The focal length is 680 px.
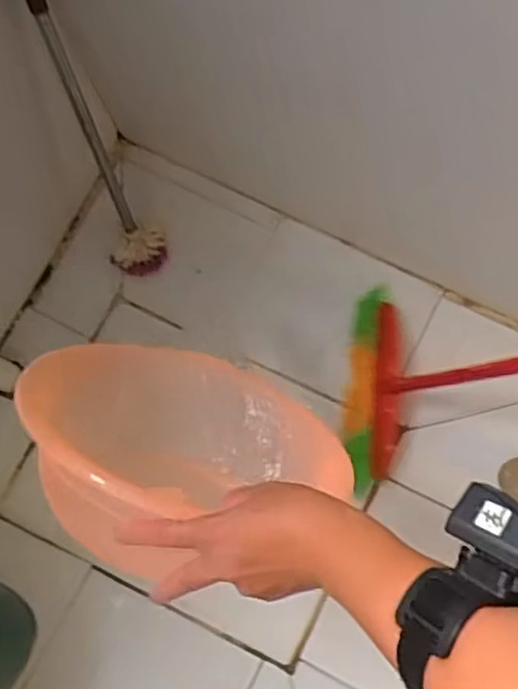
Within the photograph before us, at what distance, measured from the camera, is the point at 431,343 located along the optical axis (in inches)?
40.50

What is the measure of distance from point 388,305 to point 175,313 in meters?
0.333

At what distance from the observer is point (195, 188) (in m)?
1.100

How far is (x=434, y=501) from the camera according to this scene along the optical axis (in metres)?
0.979

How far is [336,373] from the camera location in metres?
1.047

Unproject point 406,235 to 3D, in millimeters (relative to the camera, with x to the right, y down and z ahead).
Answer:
(222, -165, 1023)

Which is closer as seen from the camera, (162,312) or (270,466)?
(270,466)

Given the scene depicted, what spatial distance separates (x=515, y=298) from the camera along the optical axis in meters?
1.012

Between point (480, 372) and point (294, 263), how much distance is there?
375 millimetres

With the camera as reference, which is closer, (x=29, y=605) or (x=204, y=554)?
(x=204, y=554)

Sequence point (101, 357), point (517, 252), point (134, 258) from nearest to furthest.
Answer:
point (101, 357), point (517, 252), point (134, 258)

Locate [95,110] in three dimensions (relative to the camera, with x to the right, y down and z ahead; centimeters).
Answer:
(-24.1, -34.8, 106.2)

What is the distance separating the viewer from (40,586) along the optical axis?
103.1 centimetres

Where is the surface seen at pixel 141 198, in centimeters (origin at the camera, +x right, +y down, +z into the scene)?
(-18.0, -22.6, 109.3)

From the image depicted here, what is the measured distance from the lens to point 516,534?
0.314 m

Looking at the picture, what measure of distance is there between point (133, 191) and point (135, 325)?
0.685 ft

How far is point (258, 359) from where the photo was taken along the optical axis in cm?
106.5

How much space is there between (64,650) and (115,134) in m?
0.789

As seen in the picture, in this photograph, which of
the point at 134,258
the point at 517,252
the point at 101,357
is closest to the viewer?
the point at 101,357

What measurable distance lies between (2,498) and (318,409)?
498 millimetres

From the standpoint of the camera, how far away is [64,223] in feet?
3.577

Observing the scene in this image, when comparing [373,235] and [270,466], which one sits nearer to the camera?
[270,466]

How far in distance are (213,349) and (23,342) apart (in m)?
0.297
